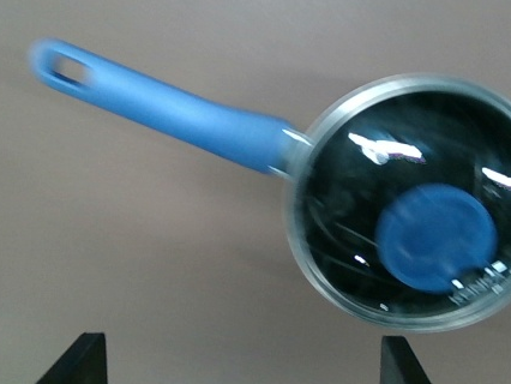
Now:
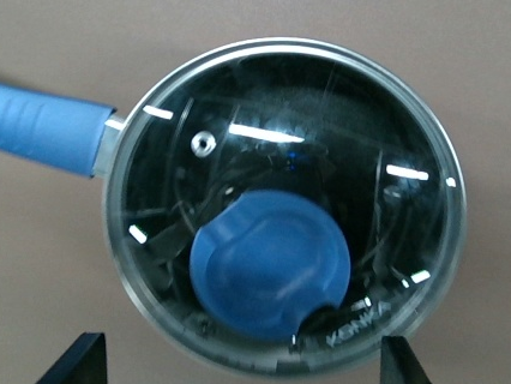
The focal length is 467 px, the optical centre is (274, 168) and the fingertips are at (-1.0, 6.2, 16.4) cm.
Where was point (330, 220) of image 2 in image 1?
[480, 204]
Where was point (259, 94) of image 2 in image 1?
[415, 115]
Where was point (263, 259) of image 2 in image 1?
[432, 233]
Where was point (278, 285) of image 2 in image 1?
[440, 251]
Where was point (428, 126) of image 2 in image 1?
out of view
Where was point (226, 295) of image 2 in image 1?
[401, 259]
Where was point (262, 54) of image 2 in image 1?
[420, 86]
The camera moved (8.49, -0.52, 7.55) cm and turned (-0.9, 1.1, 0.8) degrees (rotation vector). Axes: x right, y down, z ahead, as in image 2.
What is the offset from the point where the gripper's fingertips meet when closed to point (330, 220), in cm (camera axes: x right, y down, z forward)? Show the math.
Match in image 1: (480, 204)
Lens distortion: small
With the camera's turn undone = (480, 204) rotated by (0.9, -1.1, -0.8) degrees = (470, 194)
Disparity in x = 470 - 330 = 140 px
Pixels from centre = 470 - 274 = 196 px
Depth = (focal length * move right - pixels from centre * move ahead) / disparity = (467 * 8.49 - 196 * 7.55) / 140 = (3964.83 - 1479.8) / 140 = 2485.03 / 140 = 17.8 cm
Right of the camera = (x - centre x) * depth / focal length = (330 - 274) * 17.8 / 467 = 2.1 cm
Down from the camera = (y - centre y) * depth / focal length = (220 - 168) * 17.8 / 467 = 2.0 cm
From the fingertips = (right, down, depth) - fingertips = (2.1, 2.0, 17.8) - (-1.0, 6.2, 16.4) = (3.1, -4.2, 1.4) cm
Between the fingers? no
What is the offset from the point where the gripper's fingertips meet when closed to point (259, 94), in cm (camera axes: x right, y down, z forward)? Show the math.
Match in image 1: (415, 115)
Lens distortion: small
With the camera's turn undone = (415, 115) rotated by (0.9, -1.1, -0.8) degrees = (405, 106)
Disparity in x = 405 - 259 = 146 px
Pixels from centre = 405 - 274 = 131 px
Depth = (focal length * move right - pixels from centre * move ahead) / disparity = (467 * 8.49 - 131 * 7.55) / 146 = (3964.83 - 989.05) / 146 = 2975.78 / 146 = 20.4 cm
Right of the camera = (x - centre x) * depth / focal length = (259 - 274) * 20.4 / 467 = -0.7 cm
Down from the camera = (y - centre y) * depth / focal length = (94 - 168) * 20.4 / 467 = -3.2 cm
From the fingertips = (right, down, depth) - fingertips = (-0.7, -3.2, 20.4) - (-1.0, 6.2, 16.4) = (0.3, -9.4, 4.0) cm
Between the fingers? no
